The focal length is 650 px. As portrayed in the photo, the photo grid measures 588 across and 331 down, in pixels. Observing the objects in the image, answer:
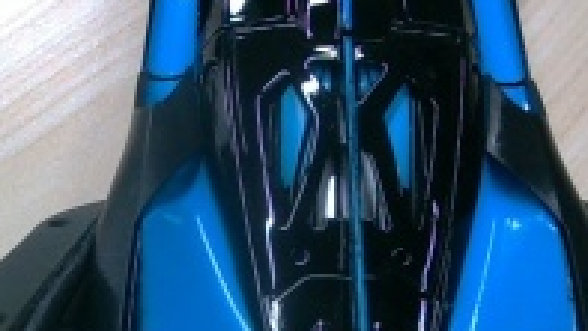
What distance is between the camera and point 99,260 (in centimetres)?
7.4

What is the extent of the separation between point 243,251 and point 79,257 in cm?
1.9

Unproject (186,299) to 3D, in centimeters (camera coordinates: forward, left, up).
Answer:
(7.1, 1.2, -1.5)

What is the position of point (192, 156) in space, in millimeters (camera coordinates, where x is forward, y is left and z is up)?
(81, 13, 1)

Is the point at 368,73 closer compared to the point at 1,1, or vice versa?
the point at 368,73

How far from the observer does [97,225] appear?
0.260ft

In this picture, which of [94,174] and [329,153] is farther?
[94,174]

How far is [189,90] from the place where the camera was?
0.088m

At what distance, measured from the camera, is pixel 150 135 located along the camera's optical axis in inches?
3.28

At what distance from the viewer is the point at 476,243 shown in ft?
0.248

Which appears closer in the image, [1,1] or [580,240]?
[580,240]

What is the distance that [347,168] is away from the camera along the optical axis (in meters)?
0.077

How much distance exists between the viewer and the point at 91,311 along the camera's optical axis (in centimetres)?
7.0

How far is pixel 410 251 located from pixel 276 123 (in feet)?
0.075

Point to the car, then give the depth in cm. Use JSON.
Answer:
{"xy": [344, 141], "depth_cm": 7.8}

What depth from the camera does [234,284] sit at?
73 mm

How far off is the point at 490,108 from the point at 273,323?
0.140 ft
